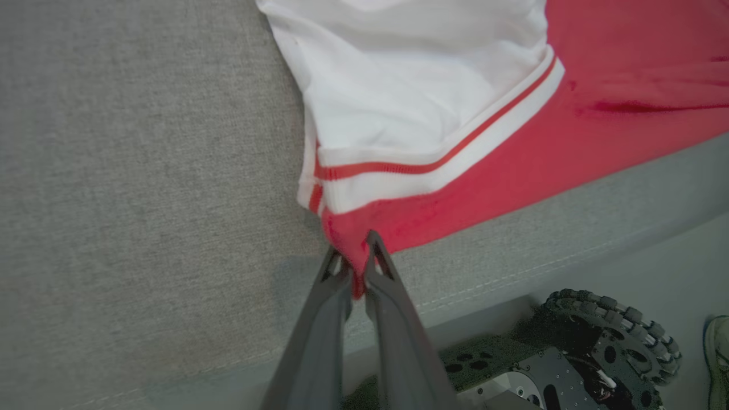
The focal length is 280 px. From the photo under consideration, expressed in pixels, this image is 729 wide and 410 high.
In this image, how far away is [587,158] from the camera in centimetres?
17.9

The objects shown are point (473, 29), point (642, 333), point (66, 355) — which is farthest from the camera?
point (642, 333)

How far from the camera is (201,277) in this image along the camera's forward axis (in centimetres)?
12.2

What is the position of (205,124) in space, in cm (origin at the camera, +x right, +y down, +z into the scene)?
(-7.1, -4.2, 12.2)

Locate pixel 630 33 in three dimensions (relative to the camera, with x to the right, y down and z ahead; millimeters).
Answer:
(192, -133, 188)

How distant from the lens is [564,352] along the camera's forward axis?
446mm

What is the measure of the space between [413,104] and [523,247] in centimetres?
11.7

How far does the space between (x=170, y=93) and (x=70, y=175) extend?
0.051 metres

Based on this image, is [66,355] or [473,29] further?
[473,29]

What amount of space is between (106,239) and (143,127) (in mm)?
49

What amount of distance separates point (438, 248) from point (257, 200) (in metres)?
0.099

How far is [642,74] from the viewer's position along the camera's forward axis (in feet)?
0.616

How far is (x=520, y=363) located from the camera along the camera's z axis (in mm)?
433

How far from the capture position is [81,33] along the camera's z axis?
0.109 metres

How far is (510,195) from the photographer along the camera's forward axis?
0.165m

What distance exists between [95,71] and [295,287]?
127 mm

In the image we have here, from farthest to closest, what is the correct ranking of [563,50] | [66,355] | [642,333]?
[642,333] → [563,50] → [66,355]

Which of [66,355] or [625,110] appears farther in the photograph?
[625,110]

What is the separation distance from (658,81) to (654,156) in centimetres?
5.5

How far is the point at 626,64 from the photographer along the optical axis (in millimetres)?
186

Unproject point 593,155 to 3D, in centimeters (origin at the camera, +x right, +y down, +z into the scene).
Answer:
(15.2, -4.2, 18.0)

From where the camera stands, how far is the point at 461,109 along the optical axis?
0.475 ft

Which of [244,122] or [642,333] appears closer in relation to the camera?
[244,122]
